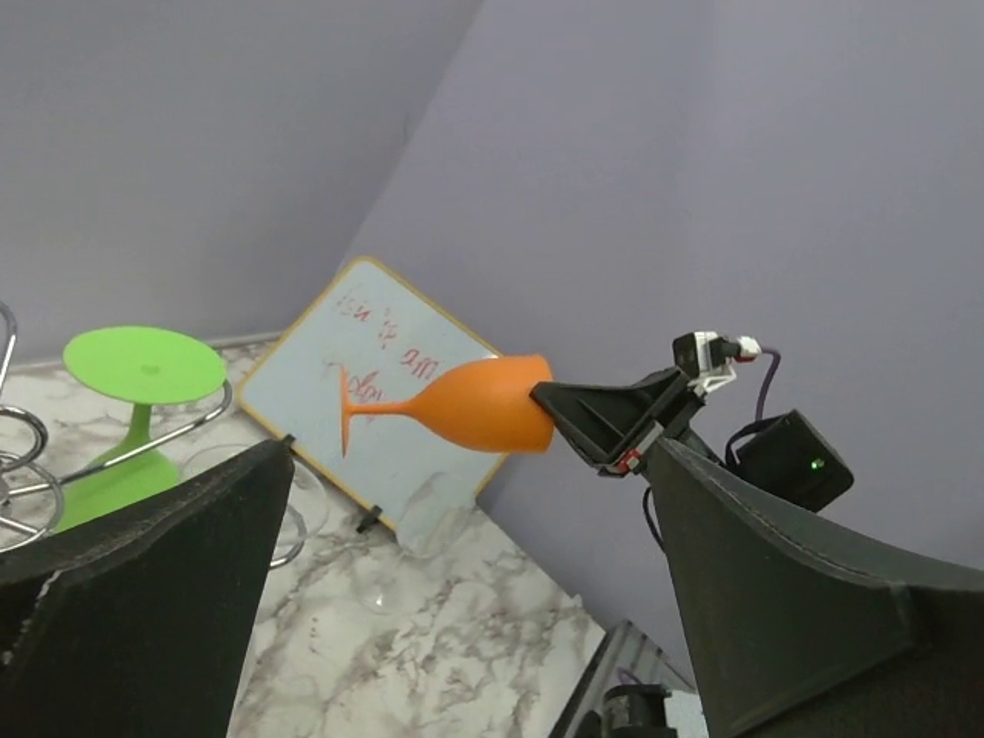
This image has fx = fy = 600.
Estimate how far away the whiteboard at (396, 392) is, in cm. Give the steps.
True span: about 27.7 cm
Opposite edges: (329, 477), (455, 320)
Apparent span = sqrt((455 - 329)^2 + (477 - 320)^2) = 201 px
Depth = focal length * true span / apparent span = 600 * 27.7 / 201 = 82.7 cm
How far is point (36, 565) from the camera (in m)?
0.074
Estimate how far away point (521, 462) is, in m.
0.984
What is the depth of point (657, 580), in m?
0.917
